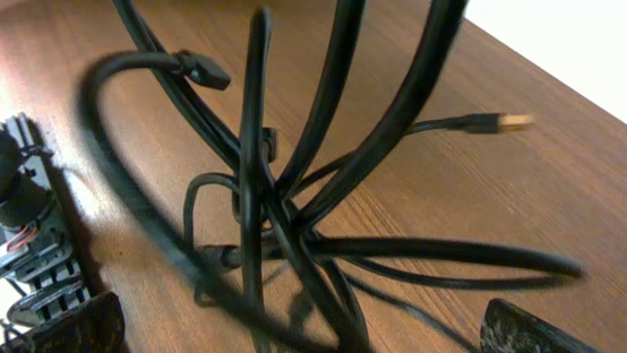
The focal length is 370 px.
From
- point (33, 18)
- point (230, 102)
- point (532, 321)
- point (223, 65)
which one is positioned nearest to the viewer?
point (532, 321)

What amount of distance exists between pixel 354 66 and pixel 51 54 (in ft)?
1.858

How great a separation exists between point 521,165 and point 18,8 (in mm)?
1001

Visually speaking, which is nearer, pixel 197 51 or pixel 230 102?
pixel 230 102

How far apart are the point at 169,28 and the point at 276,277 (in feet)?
1.752

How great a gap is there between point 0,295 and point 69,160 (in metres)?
0.203

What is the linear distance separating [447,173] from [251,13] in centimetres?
48.5

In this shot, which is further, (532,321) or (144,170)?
(144,170)

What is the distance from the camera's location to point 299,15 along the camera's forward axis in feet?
2.329

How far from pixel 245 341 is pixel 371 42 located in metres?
0.530

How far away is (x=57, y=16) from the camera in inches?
29.01

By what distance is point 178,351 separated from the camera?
409mm

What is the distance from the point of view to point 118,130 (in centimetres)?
57.7

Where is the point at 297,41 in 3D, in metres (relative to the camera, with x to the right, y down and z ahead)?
(-0.031, -0.247, 0.671)

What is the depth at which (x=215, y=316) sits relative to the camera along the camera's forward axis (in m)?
0.427

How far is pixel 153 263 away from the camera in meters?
0.463

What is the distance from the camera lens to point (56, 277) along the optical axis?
17.38 inches

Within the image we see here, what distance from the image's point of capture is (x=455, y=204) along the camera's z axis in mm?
493

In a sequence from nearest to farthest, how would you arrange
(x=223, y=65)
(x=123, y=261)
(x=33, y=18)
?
(x=123, y=261) → (x=223, y=65) → (x=33, y=18)

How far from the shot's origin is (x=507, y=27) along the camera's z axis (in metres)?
0.635

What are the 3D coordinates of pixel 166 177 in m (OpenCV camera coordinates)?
(-0.213, 0.001, 0.529)

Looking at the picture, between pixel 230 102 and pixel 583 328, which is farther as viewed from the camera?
pixel 230 102

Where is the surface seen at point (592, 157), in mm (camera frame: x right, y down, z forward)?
(395, -27, 526)
